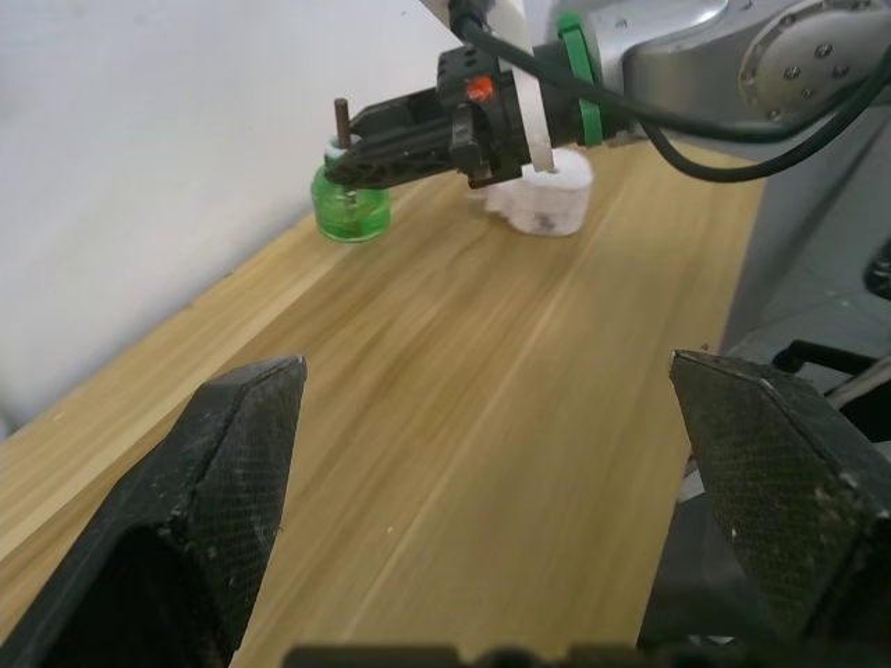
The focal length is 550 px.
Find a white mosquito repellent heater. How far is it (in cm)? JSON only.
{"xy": [546, 202], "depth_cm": 37.6}
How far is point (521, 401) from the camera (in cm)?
29.2
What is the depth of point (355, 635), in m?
0.207
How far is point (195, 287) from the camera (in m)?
0.344
